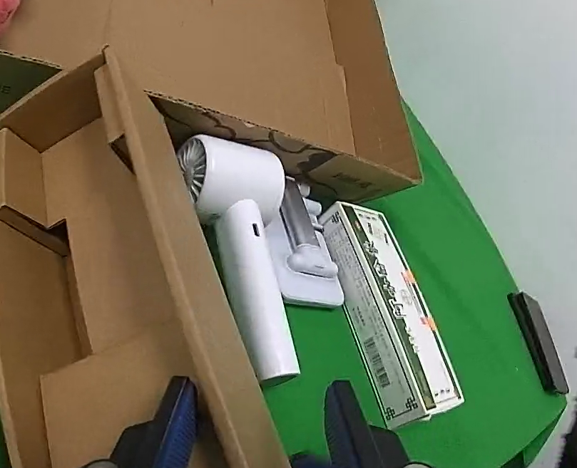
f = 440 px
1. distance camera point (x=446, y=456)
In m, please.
0.300 m
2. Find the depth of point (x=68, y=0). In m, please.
0.261 m
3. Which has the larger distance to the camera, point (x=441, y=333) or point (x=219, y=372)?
point (x=441, y=333)
